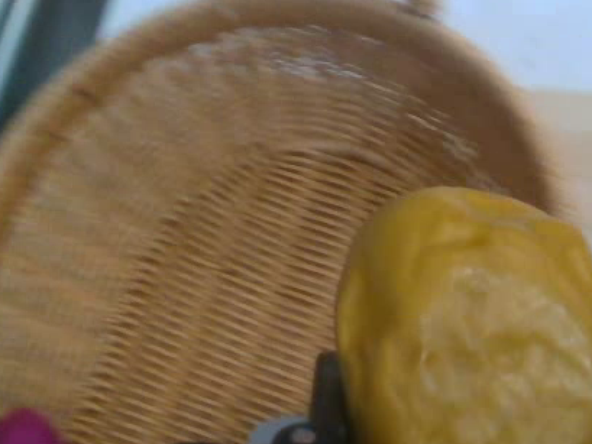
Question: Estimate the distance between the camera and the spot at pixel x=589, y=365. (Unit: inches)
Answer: 5.7 inches.

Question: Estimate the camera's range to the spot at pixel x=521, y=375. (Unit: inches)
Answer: 5.6 inches.

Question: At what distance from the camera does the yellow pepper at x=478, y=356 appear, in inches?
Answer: 5.7 inches.

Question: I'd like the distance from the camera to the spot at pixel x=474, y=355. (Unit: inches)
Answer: 5.7 inches.

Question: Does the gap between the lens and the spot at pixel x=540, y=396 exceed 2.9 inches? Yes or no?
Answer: Yes.

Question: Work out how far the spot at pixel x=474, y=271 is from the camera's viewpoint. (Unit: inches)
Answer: 5.8 inches.

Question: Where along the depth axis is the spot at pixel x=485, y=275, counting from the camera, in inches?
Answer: 5.8 inches.

